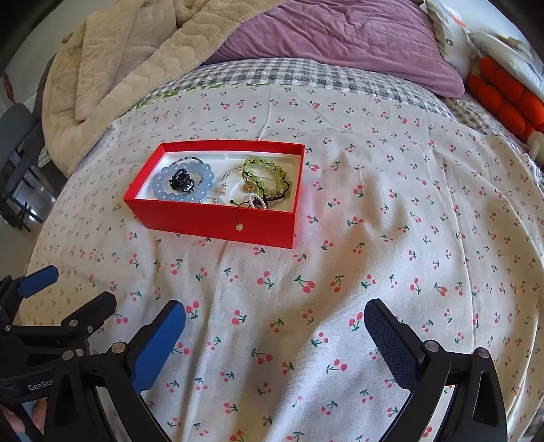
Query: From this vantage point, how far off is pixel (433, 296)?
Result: Roughly 0.159 m from the viewpoint.
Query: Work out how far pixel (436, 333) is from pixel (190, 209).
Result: Somewhere around 0.257 m.
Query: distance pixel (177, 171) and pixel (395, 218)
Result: Straight line: 0.235 m.
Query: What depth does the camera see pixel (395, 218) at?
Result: Pixel (395, 218) sits about 0.203 m away.
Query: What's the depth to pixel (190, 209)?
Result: Somewhere near 0.178 m.
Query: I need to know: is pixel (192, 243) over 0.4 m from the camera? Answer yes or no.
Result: No.
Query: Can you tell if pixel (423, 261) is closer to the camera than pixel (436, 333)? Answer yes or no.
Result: No.
